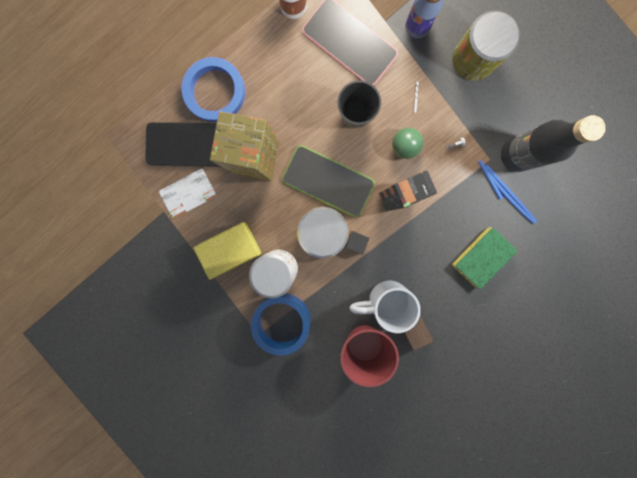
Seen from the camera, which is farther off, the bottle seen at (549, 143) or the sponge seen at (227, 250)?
the sponge
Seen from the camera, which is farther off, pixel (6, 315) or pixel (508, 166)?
pixel (6, 315)
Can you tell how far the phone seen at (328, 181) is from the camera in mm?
roughly 833 mm
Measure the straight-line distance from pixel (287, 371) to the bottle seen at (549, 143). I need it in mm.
roughly 549 mm
